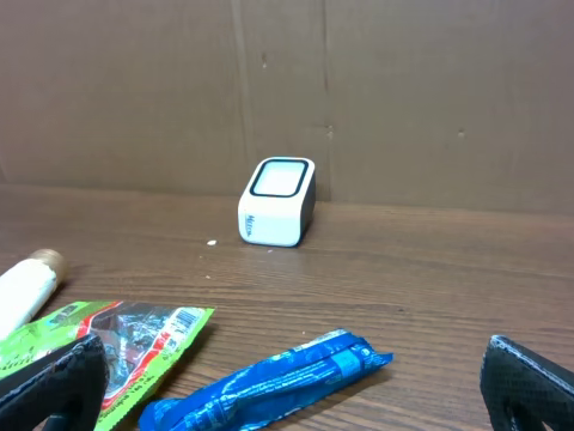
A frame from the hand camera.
Prompt: Horizontally in the frame, is the white tube to the right or left of the hand? Format: JSON
Response: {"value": "left"}

Prompt: Which direction, right or left, would a robot push the white tube to get it to the blue wrapper? Format: JSON
Response: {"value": "right"}

Prompt: would sliding the green snack bag at (145, 331) to the right take it further from the gripper? Format: JSON
Response: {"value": false}

